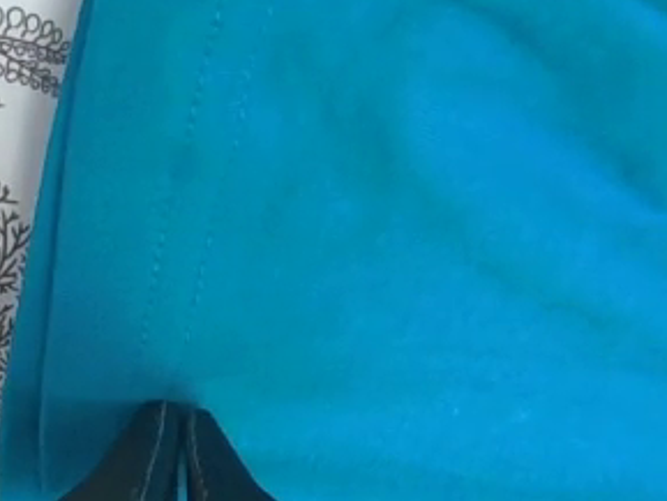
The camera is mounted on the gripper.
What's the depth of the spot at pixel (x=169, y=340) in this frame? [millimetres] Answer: about 139 mm
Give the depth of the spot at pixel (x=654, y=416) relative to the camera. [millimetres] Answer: about 172 mm
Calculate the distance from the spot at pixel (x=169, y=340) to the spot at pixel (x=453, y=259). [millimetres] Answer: about 46 mm
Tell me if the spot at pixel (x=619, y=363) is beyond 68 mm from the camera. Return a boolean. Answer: true
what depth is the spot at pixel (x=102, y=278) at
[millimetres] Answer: about 131 mm
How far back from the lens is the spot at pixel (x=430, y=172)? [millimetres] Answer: about 136 mm
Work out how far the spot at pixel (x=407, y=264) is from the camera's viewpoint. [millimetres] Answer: about 144 mm
